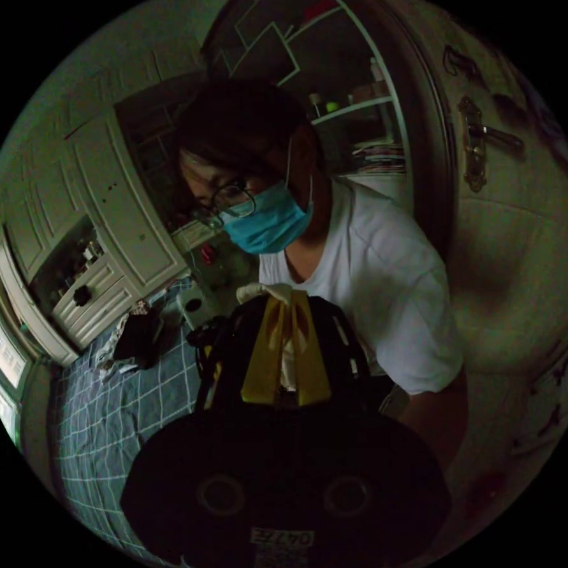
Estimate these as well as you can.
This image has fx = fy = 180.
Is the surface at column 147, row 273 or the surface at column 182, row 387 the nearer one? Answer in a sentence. Of the surface at column 147, row 273 and the surface at column 182, row 387, nearest the camera position is the surface at column 182, row 387.
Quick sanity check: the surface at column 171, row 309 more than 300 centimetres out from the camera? no
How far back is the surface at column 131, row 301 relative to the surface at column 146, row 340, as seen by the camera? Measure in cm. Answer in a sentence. Measured from the camera, the surface at column 131, row 301 sits behind the surface at column 146, row 340 by 47.2 centimetres.
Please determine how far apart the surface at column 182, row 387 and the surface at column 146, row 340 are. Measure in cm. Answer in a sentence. The distance separating the surface at column 182, row 387 and the surface at column 146, row 340 is roughly 51.2 centimetres.
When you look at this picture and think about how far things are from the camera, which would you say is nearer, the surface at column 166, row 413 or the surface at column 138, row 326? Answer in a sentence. Comparing the surface at column 166, row 413 and the surface at column 138, row 326, the smaller distance from the camera belongs to the surface at column 166, row 413.
